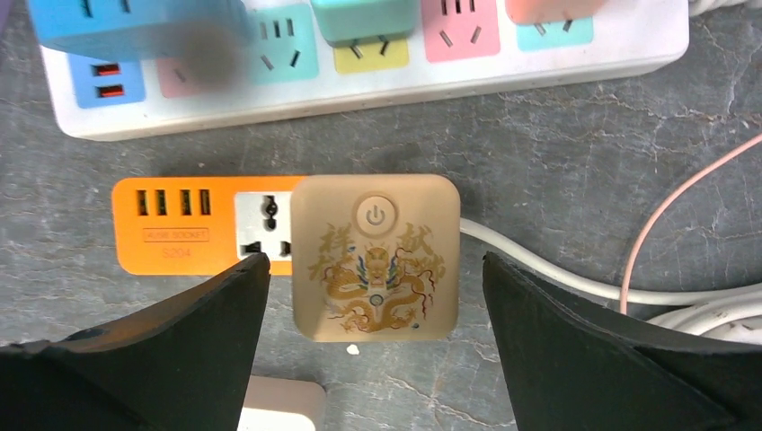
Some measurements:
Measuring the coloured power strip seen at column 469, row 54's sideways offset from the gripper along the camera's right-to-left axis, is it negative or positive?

Negative.

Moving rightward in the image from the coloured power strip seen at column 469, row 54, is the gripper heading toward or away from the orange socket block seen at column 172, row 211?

Away from.

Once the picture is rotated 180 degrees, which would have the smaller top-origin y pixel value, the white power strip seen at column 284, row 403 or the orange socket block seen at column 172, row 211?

The white power strip.

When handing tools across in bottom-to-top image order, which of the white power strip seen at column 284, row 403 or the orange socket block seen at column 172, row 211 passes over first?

The white power strip.

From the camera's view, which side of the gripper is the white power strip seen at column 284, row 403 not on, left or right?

Right.

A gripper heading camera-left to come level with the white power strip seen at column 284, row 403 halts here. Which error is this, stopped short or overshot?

Stopped short.

